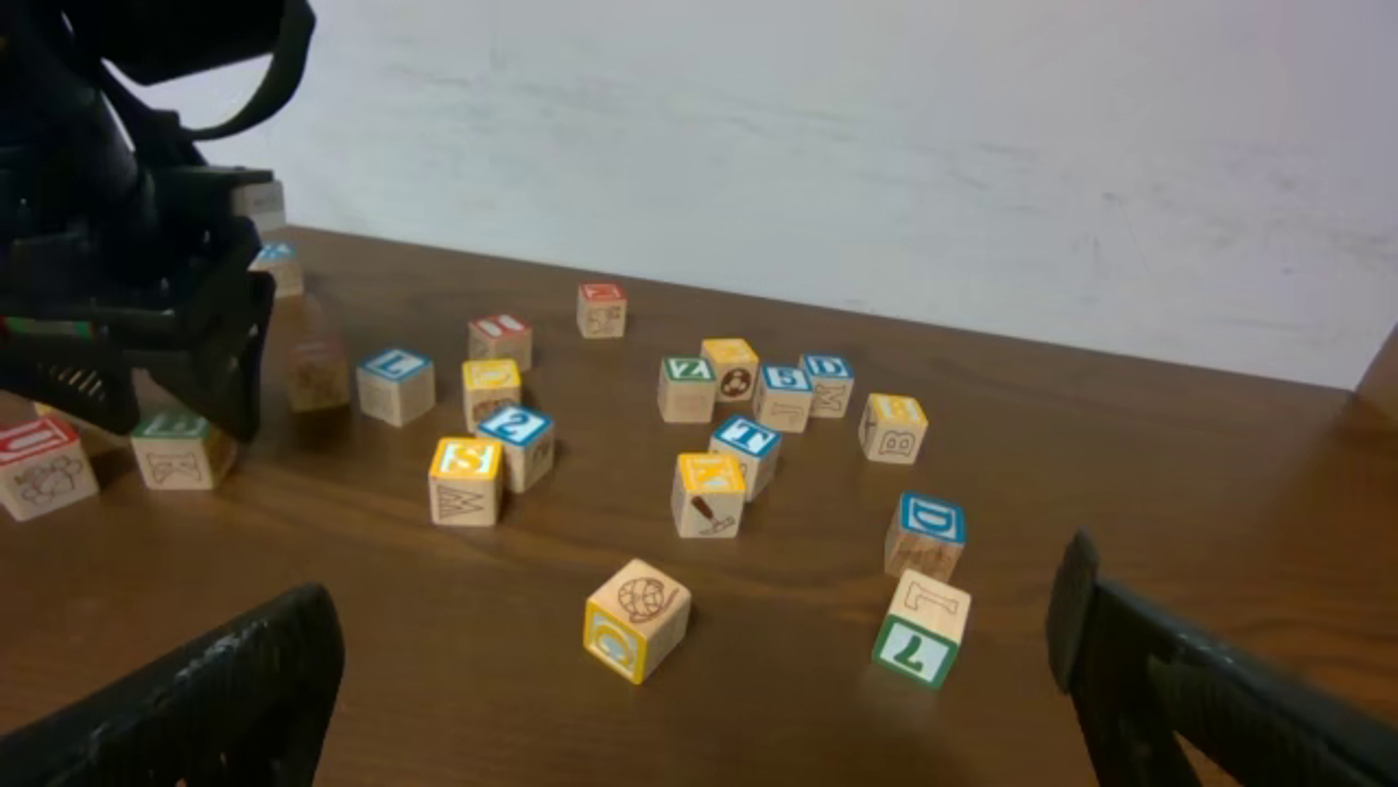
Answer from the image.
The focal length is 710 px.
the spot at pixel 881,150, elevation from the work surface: 5.3 in
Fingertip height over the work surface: 6.5 in
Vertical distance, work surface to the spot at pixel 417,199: 1.6 in
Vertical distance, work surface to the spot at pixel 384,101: 4.6 in
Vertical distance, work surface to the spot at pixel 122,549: 0.0 in
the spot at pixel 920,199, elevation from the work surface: 4.1 in
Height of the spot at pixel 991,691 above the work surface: 0.0 in
